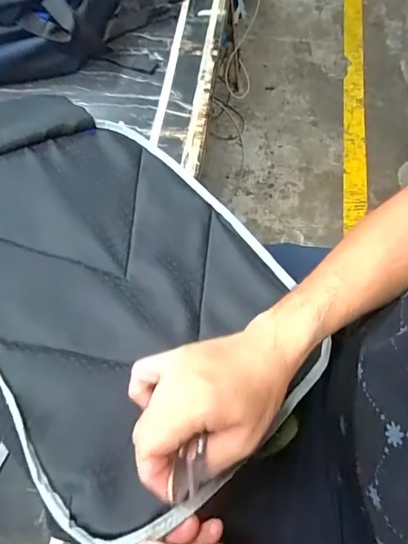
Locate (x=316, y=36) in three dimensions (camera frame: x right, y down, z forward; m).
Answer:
(0.476, -0.995, 1.619)

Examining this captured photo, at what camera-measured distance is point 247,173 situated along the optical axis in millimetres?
1461

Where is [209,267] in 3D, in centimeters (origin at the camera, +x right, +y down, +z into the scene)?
(0.7, -0.7, 47.4)

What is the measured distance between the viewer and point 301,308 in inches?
14.15

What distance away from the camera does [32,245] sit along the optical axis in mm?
462

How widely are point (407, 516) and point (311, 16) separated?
6.195ft

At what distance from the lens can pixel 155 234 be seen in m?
0.487

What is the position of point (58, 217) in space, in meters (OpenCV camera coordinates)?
(-0.169, -0.065, 0.477)

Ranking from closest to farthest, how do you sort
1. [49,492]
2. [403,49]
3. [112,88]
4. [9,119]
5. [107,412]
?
[49,492]
[107,412]
[9,119]
[112,88]
[403,49]

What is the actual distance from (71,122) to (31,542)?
0.466 meters

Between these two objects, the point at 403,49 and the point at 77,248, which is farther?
the point at 403,49

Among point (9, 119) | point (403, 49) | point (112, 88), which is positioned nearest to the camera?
point (9, 119)

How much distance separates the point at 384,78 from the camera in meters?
1.478

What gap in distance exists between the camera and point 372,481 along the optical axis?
1.085 feet

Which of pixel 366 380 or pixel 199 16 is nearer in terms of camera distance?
pixel 366 380

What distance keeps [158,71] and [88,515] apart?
0.615 meters

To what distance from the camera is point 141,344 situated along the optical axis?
424 millimetres

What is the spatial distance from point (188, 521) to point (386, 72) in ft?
5.475

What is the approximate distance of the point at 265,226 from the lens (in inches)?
53.77

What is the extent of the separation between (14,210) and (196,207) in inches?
8.23

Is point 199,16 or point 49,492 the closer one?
point 49,492

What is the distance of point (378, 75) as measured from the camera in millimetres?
1487

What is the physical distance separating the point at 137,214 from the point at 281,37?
1.609m
